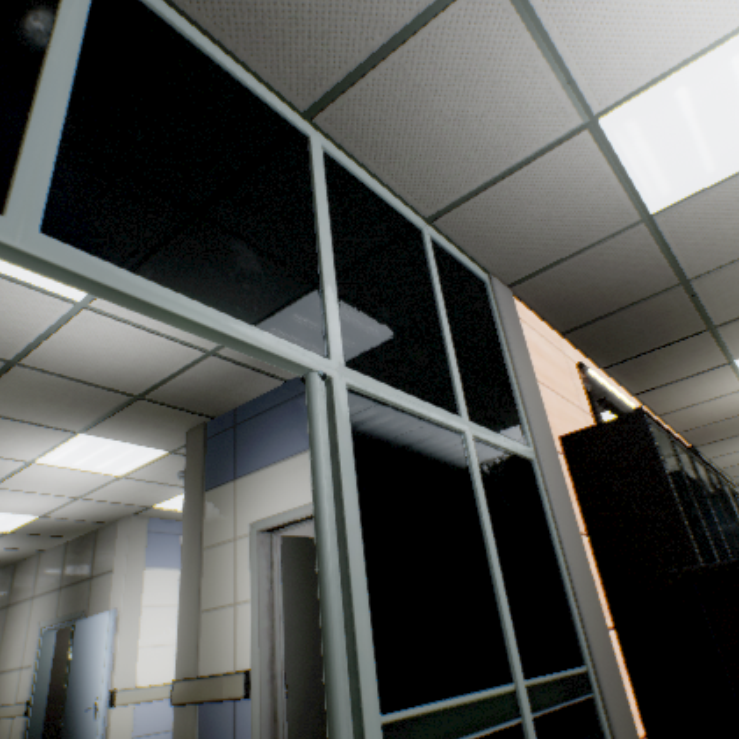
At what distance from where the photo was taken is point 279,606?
4.45 m

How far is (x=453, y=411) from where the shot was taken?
106 inches

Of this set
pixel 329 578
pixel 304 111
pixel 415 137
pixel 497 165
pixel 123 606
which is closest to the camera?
pixel 329 578

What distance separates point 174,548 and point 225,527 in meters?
4.21

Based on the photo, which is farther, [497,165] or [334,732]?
[497,165]

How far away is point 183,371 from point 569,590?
3207 mm

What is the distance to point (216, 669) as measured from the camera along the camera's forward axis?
4425mm

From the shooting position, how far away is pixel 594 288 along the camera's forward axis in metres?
4.11

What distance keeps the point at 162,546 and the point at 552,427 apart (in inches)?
263

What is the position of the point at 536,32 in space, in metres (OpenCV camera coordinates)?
(0.70, -1.41, 2.29)

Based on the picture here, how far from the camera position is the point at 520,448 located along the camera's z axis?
3.10 m

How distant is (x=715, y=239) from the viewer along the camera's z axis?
373 cm

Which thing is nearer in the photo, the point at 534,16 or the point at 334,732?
the point at 334,732

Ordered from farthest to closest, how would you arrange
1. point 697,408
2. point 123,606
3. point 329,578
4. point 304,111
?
point 123,606 > point 697,408 > point 304,111 > point 329,578

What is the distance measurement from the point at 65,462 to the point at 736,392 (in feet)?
24.4

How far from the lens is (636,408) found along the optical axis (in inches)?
225

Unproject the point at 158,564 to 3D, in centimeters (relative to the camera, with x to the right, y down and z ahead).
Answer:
(-303, 278, 820)

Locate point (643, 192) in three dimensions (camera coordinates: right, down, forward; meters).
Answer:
(1.59, -1.04, 3.23)

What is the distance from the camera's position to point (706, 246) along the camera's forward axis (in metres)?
3.79

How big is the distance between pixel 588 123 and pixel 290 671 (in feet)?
13.7

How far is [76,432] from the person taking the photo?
17.7 feet

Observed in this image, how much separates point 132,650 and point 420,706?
7.08 metres

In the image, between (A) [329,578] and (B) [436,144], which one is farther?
(B) [436,144]
